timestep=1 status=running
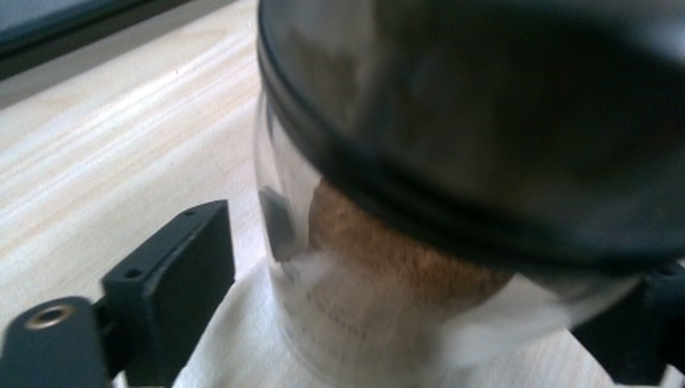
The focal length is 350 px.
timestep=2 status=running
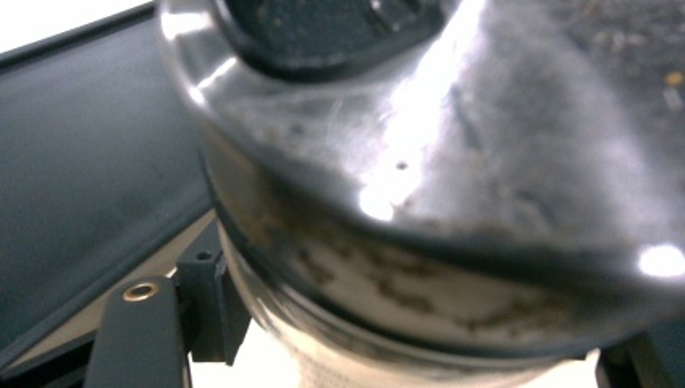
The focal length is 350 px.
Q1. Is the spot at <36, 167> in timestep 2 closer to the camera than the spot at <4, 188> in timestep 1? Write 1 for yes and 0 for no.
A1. 0

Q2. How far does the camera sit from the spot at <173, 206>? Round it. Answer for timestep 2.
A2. about 21 centimeters

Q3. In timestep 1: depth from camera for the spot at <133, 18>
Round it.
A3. about 15 centimeters

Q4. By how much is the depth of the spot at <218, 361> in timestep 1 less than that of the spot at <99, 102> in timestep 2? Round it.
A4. 17 centimeters

